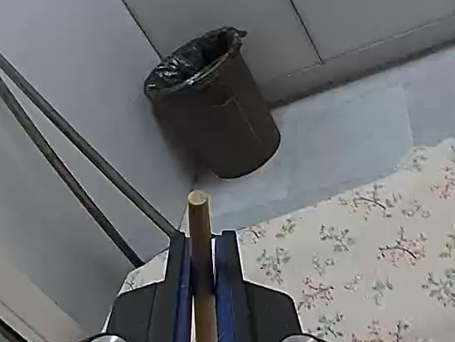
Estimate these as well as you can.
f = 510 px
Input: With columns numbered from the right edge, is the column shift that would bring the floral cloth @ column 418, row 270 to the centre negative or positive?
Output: positive
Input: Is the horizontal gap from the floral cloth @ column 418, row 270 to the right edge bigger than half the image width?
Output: no
